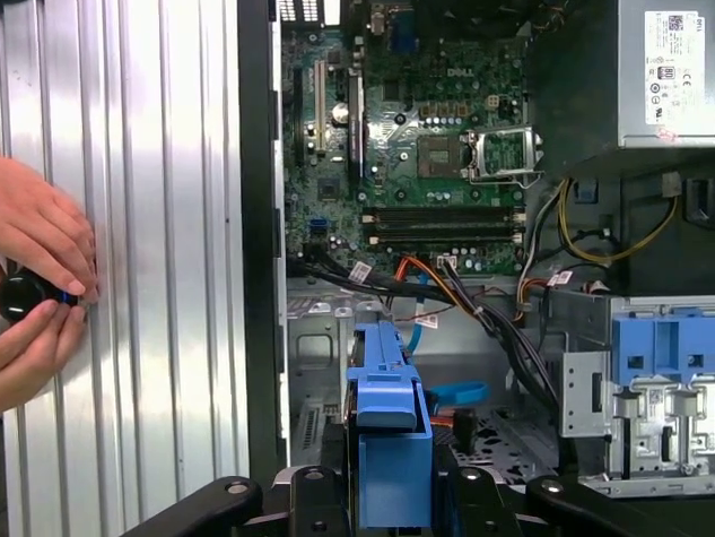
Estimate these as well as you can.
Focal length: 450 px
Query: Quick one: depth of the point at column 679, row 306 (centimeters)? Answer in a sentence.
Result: The point at column 679, row 306 lies at roughly 30.9 centimeters from the camera.
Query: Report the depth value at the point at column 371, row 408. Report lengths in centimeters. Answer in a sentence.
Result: In camera coordinates, the point at column 371, row 408 has a depth of 12.8 centimeters.
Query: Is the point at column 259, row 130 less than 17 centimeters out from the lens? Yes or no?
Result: no
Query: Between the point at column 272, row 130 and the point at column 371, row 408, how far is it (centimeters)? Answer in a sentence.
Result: The distance of the point at column 371, row 408 from the point at column 272, row 130 is about 21.4 centimeters.
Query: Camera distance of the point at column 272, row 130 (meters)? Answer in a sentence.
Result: Looking through the camera, the point at column 272, row 130 is about 0.289 meters away.
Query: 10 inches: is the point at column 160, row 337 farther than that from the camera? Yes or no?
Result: yes
